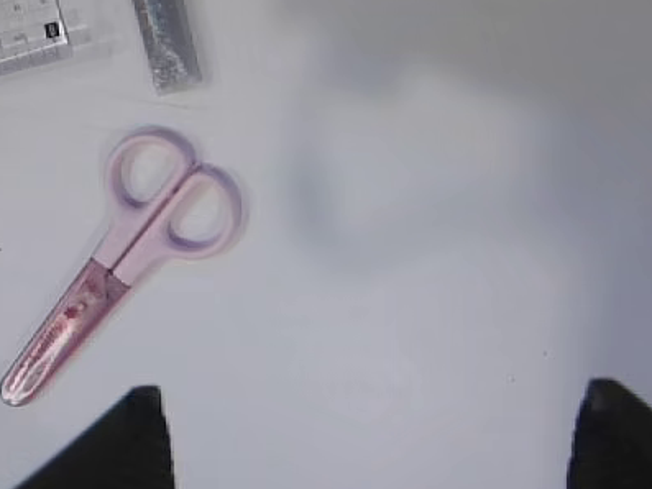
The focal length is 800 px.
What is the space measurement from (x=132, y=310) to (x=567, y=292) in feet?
0.536

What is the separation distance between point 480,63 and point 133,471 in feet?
0.704

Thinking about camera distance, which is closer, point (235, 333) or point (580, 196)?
point (580, 196)

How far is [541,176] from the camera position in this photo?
0.283 metres

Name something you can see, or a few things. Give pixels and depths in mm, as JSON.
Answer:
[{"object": "table", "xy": [503, 202], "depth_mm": 286}]

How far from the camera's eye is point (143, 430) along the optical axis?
105 mm

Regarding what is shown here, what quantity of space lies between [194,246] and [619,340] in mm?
160

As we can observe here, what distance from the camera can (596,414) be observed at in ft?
0.340

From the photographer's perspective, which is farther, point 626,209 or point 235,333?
point 235,333

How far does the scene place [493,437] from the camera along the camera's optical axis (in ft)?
0.983

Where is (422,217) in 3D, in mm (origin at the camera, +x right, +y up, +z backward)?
(35, 10, -291)

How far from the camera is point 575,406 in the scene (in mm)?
293

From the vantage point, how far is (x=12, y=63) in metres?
0.295

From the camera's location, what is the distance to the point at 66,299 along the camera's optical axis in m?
0.313

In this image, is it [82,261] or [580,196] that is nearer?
[580,196]

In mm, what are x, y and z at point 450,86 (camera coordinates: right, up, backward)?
(44, 56, -282)

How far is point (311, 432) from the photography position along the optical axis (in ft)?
1.018

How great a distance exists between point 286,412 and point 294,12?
149 millimetres
